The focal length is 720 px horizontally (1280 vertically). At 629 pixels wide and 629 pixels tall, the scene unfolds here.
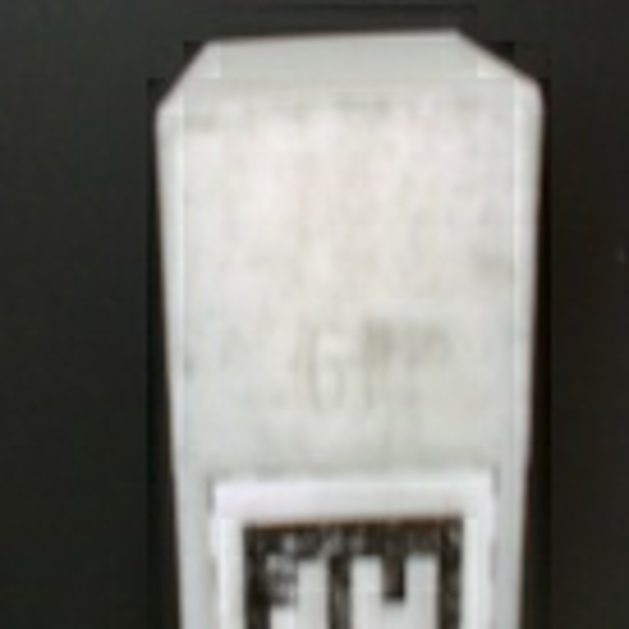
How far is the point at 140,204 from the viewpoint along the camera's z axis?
3.74 inches

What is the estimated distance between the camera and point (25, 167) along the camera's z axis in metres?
0.10

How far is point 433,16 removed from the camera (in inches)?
3.38

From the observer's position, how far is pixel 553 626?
9.6 centimetres

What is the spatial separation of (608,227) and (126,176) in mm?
60

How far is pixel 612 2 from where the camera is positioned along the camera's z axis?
8.3cm

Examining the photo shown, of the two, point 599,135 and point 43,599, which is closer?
point 599,135

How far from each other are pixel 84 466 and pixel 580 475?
6.7 centimetres

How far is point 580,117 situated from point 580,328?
0.01m

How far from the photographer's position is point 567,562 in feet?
0.31

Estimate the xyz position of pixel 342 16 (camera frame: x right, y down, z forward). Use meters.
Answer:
(0.003, -0.020, 0.087)

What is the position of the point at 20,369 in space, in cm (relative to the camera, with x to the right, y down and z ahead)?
(-4.1, 0.4, 10.2)

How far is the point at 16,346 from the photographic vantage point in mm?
101

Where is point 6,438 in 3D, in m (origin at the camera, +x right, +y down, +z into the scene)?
(-0.044, 0.010, 0.104)

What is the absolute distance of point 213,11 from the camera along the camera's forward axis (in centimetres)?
8.9

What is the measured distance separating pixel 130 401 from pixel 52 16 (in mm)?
30

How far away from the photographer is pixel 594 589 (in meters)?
0.10

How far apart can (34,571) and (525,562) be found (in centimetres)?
7.0
